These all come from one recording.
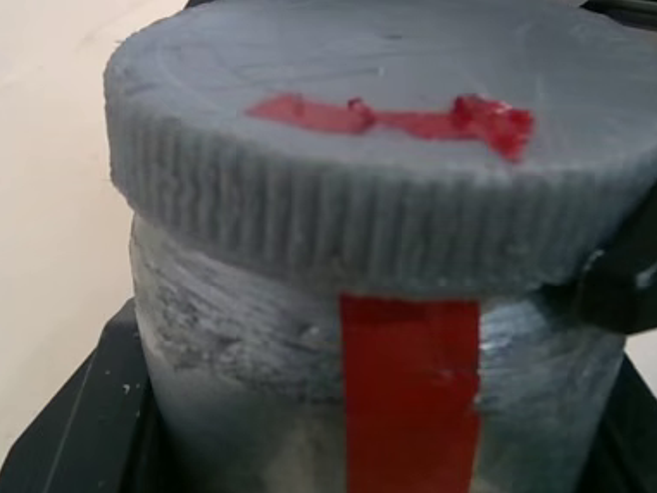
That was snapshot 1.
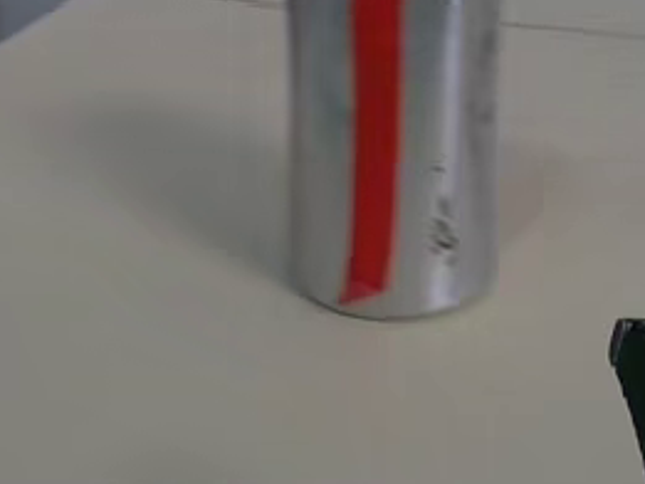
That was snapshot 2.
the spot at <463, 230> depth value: 219 mm
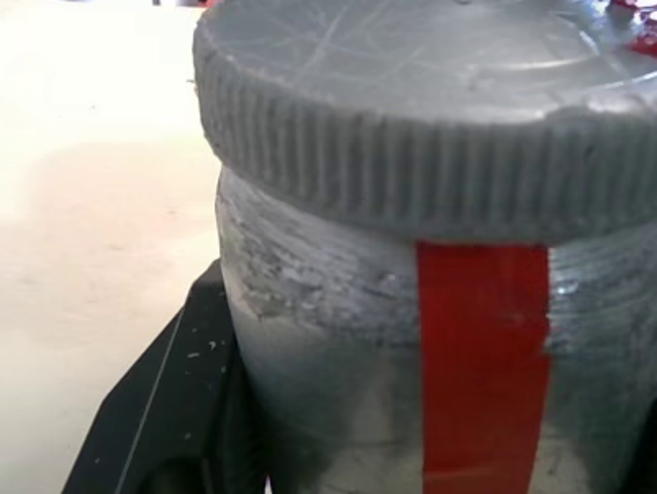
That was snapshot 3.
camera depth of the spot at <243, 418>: 69 mm
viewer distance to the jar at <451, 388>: 55 mm
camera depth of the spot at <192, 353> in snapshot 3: 68 mm
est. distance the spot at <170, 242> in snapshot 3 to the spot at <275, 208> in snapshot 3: 254 mm
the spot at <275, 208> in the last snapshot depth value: 56 mm
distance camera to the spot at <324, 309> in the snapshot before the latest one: 216 mm
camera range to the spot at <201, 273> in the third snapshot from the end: 55 mm
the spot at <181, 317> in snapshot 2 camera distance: 212 mm
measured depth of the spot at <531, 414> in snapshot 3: 56 mm
